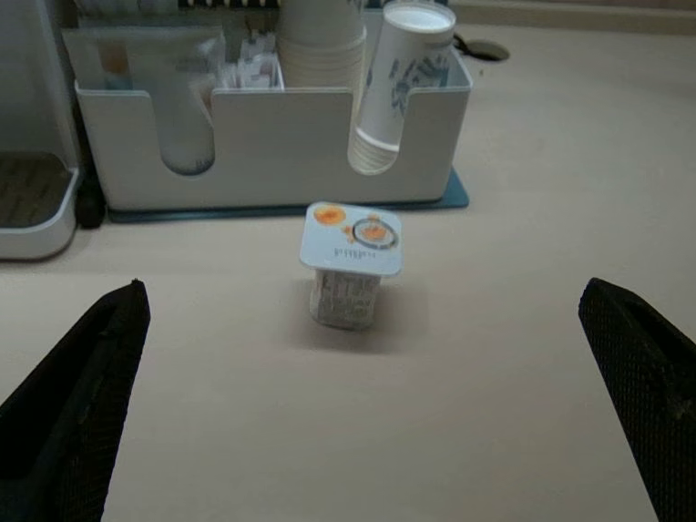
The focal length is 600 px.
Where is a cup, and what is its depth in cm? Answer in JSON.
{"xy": [412, 56], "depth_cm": 41.4}
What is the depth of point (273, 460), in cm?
33.9
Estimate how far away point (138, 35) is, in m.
0.383
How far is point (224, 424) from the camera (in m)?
0.352
